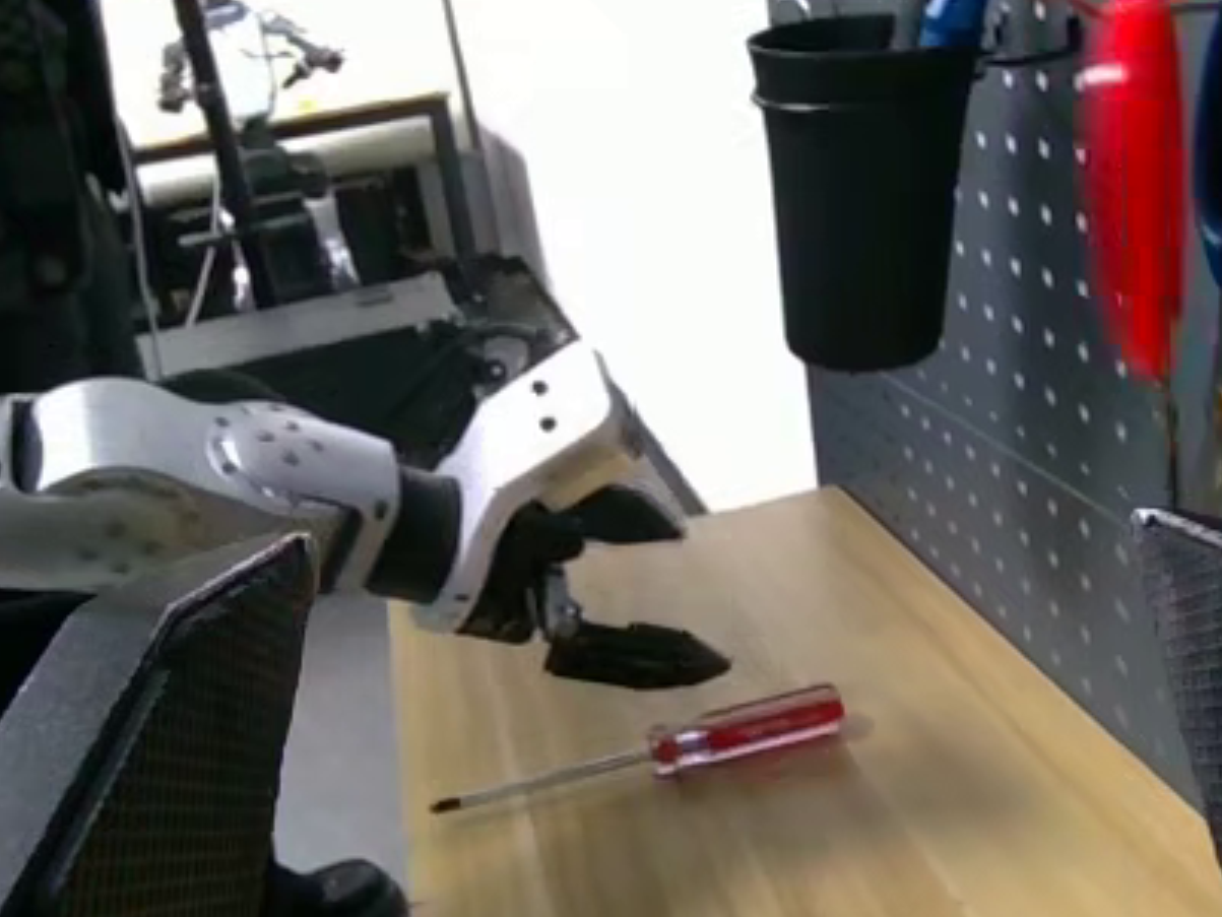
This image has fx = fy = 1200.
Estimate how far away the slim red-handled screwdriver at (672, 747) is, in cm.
53.9
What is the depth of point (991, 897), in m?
0.43
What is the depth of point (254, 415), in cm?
39.0
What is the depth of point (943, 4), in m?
0.40
